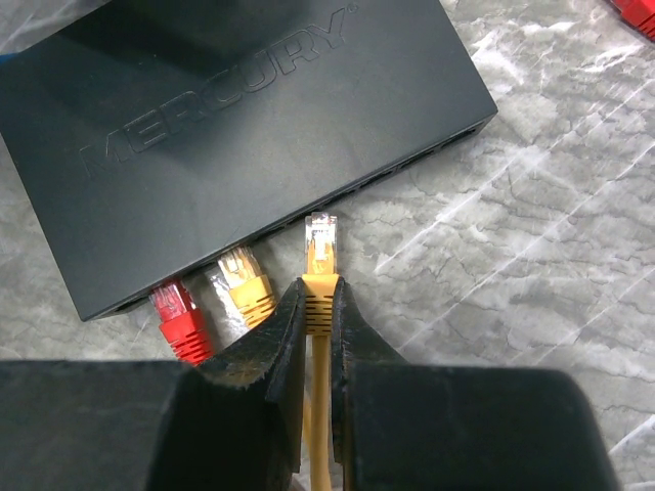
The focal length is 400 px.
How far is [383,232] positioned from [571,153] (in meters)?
0.077

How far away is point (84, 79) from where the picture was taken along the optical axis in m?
0.142

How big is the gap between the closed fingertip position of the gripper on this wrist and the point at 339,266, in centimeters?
1.4

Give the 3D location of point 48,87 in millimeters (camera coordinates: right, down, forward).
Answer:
(-103, -56, 143)

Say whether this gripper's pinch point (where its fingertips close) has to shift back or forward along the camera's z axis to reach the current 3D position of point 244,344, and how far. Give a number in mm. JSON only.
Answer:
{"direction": "back", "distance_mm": 60}

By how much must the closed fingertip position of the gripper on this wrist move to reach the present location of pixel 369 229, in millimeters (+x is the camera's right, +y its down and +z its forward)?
(19, -24, 7)

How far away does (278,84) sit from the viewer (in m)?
0.136

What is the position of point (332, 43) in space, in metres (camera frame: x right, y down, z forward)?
(-0.001, -0.067, 0.135)

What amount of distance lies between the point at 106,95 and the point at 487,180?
0.466 ft

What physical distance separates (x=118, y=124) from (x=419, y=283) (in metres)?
0.123

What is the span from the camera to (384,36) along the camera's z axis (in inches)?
5.25

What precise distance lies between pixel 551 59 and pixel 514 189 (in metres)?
0.052

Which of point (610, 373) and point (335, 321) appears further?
point (610, 373)

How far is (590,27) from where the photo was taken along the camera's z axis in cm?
15.2

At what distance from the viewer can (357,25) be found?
134 mm

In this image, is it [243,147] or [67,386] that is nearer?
[67,386]

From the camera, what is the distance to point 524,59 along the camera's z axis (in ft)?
0.503

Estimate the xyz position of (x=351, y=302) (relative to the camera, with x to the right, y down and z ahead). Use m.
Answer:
(0.005, 0.018, 0.123)

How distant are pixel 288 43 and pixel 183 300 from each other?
97mm

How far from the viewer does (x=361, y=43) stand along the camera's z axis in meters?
0.134

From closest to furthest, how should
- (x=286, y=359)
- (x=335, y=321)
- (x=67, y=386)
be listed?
1. (x=67, y=386)
2. (x=286, y=359)
3. (x=335, y=321)

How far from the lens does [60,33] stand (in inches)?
5.62

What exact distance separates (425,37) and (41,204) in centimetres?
14.6

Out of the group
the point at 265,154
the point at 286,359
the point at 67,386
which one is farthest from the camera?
the point at 265,154

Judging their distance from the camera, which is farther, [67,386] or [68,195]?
[68,195]

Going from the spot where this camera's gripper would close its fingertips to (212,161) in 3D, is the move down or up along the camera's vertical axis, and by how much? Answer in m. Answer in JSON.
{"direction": "up", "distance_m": 0.047}

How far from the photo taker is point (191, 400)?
0.113ft
